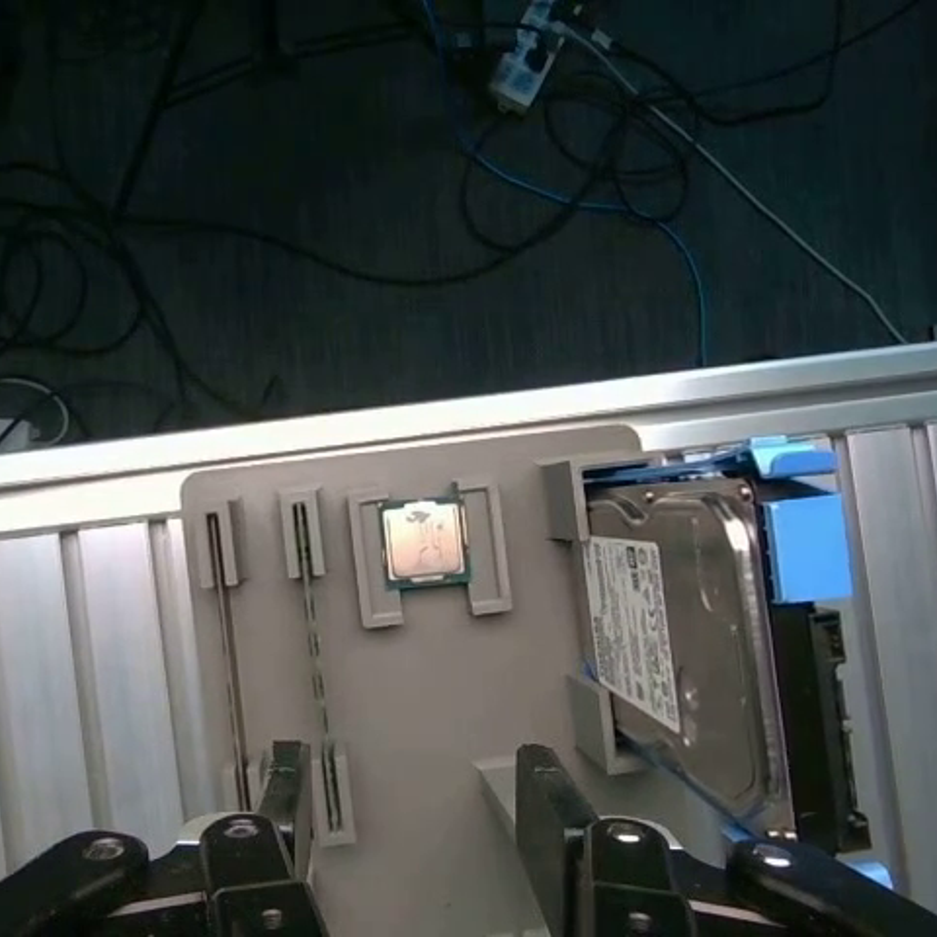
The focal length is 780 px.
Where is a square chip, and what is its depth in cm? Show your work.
Position in the image: (424, 531)
Edge pixels: (421, 501), (428, 584)
Apparent span = sqrt((428 - 421)**2 + (584 - 501)**2) = 83 px
True span ~ 3.6 cm
Depth = focal length * true span / apparent span = 780 * 3.6 / 83 = 33.8 cm
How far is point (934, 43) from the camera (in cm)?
120.0
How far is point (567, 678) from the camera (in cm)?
34.0
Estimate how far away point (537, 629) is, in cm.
34.2
